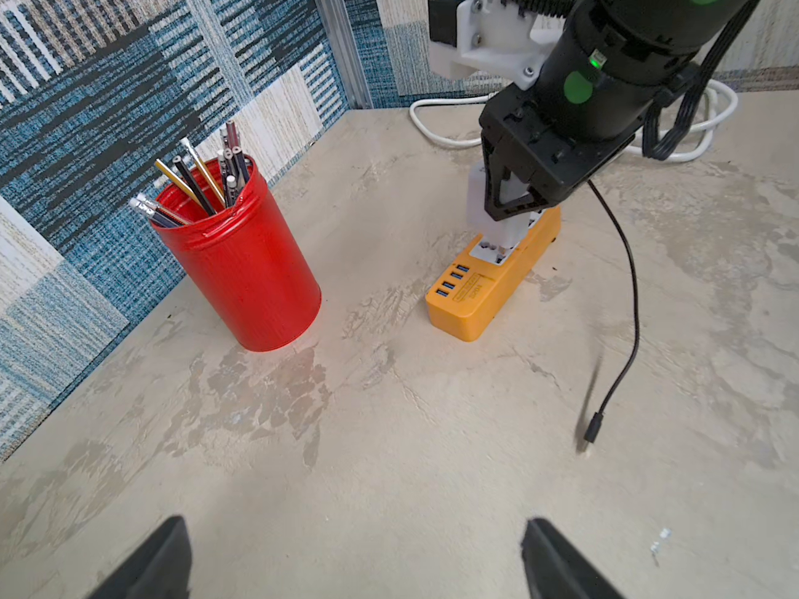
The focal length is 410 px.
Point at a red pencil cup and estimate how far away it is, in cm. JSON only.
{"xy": [235, 250], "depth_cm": 35.0}
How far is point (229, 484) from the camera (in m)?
0.34
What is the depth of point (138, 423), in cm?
42.0
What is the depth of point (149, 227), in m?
0.56
